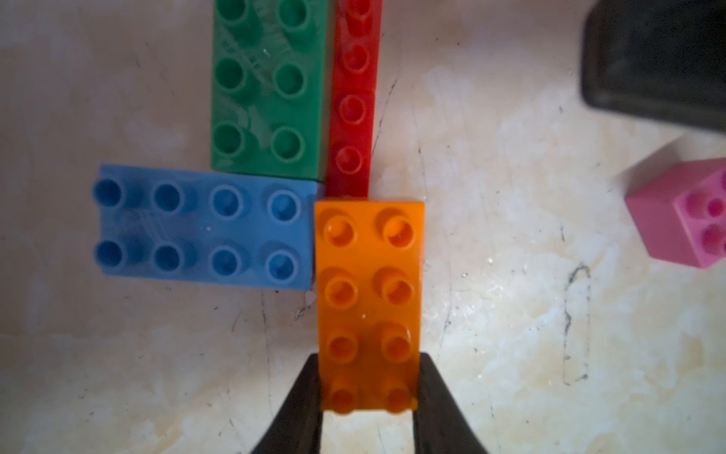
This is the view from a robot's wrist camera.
Q: Taking error as where the robot ended minus where it should be, in image x increasing rightward: if it should be at the orange brick at column 369, row 235 but ended at the blue brick at column 190, row 226, is the error positive or negative?
A: negative
Q: To tow the blue brick at column 190, row 226 toward the nearer side edge of the picture, do you pull it left?
A: yes
